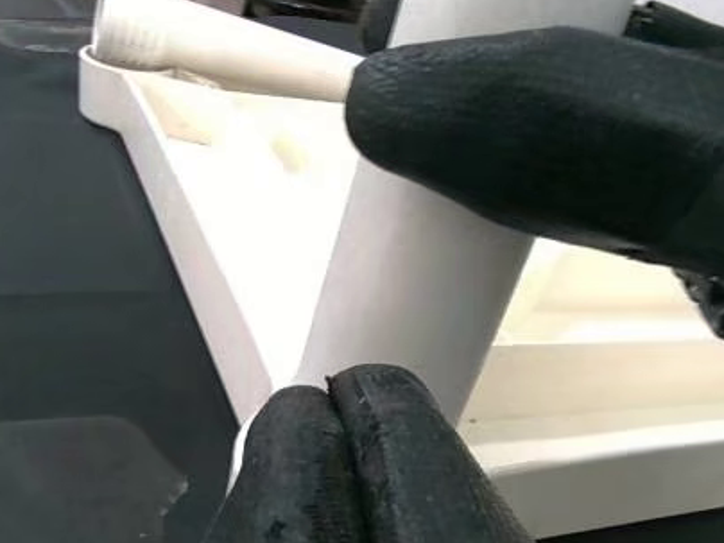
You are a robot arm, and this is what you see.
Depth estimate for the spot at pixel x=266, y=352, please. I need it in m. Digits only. 0.217
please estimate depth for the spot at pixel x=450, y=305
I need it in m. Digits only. 0.136
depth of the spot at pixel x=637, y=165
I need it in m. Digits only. 0.094
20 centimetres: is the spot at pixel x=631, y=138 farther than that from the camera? nope
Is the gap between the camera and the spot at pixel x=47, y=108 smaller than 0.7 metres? yep
